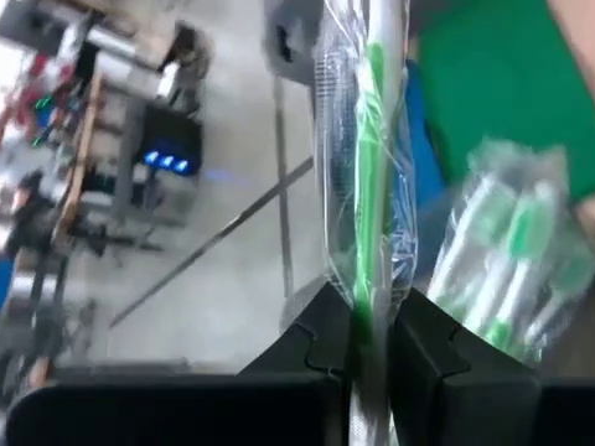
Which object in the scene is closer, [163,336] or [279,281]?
[279,281]

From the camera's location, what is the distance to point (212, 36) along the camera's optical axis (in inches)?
154.33

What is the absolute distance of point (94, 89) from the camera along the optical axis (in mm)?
3468

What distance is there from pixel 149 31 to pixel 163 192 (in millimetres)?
1898

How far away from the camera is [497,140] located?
0.824 feet

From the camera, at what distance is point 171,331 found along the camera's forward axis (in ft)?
10.54

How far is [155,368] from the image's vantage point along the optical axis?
2.79 metres

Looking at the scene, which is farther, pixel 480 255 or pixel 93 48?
pixel 93 48

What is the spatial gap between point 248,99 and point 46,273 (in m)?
2.48

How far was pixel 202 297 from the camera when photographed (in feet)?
9.33

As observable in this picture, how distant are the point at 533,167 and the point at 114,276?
4.47 m

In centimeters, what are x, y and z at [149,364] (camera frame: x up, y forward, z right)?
(-99.3, 289.2, -102.7)

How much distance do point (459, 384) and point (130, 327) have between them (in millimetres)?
4400

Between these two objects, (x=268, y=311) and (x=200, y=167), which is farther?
(x=200, y=167)

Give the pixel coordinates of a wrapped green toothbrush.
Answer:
(370, 148)

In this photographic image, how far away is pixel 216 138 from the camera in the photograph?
3.30m

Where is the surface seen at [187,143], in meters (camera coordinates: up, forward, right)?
(0.668, 3.462, -0.907)

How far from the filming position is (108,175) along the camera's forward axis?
3.28 meters
